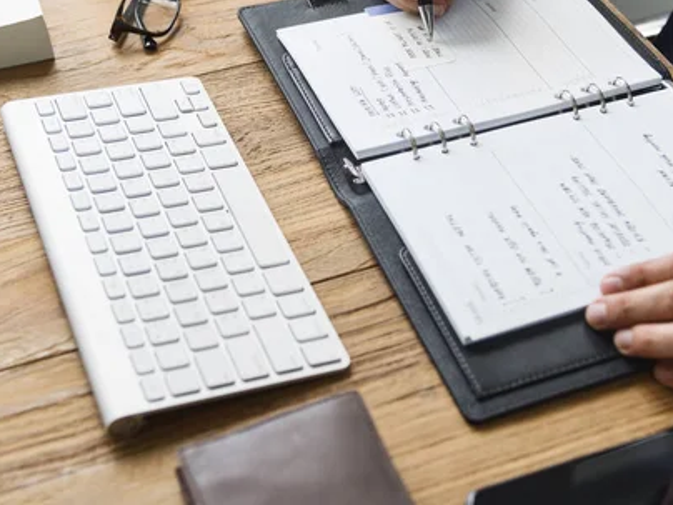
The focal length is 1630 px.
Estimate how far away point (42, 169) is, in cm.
97.7
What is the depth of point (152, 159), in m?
0.99
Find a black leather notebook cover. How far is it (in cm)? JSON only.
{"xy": [455, 362], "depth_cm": 88.8}
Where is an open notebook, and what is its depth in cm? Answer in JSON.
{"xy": [523, 149], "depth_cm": 99.7}
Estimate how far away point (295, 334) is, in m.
0.89
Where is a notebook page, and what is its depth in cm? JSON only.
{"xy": [565, 207], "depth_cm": 95.6}
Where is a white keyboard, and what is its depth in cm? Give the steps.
Location: (165, 249)
Edges: (62, 95), (255, 389)
Span in the image = √((255 - 62)² + (389 - 95)²) = 352 px
Physical span ≈ 20.0 cm
Distance from the camera = focal length × physical span / span in the image = 1630 × 20.0 / 352 = 92.6 cm
